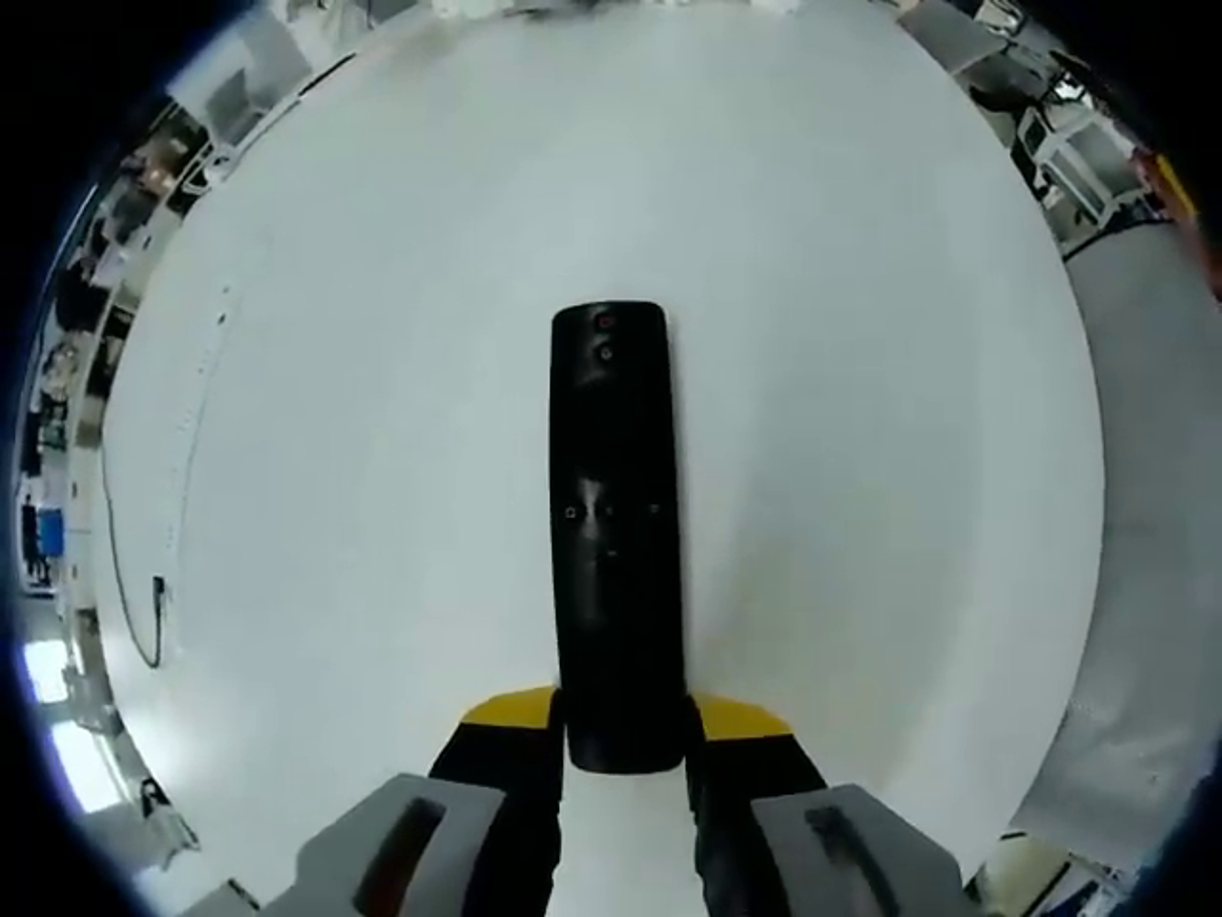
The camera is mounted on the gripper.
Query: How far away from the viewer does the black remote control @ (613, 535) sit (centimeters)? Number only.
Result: 10.7
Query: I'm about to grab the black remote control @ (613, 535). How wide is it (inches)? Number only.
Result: 1.4
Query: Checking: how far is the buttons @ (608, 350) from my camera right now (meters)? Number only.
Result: 0.110
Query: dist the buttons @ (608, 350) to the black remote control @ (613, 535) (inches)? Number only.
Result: 2.0
